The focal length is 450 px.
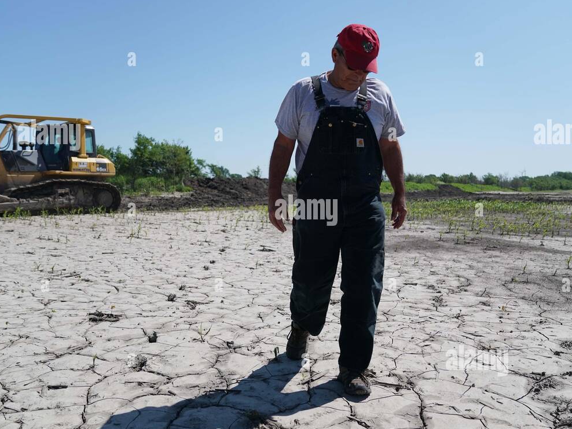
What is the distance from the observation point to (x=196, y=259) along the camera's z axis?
6.33 meters

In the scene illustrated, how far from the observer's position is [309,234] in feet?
8.20

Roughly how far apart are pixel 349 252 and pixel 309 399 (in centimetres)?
83

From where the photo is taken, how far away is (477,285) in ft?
15.7

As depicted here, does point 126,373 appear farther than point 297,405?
Yes

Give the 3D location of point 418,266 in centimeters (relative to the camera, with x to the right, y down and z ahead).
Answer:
(176, 69, 580)

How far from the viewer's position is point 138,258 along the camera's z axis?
6268 millimetres

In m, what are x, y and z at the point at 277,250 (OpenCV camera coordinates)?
(-0.14, 0.58, 7.09)

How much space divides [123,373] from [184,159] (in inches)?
1225

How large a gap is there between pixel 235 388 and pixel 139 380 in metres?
0.58

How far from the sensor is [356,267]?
2478mm

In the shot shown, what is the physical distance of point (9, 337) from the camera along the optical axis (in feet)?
10.8

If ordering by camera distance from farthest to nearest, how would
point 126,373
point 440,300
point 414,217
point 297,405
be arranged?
point 414,217
point 440,300
point 126,373
point 297,405

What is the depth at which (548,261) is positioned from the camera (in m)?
5.96

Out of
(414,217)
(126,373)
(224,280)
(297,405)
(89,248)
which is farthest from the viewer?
(414,217)

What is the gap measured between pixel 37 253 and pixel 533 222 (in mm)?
10879

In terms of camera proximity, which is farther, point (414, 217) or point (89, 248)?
point (414, 217)

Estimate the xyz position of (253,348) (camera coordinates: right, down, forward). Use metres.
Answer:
(-0.22, 0.94, 3.12)

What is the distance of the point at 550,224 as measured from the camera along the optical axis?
33.9 feet

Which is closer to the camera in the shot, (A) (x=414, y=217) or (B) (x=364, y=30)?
(B) (x=364, y=30)

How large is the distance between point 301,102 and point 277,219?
702mm

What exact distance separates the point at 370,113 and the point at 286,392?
1.64m

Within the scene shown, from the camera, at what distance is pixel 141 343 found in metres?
3.21
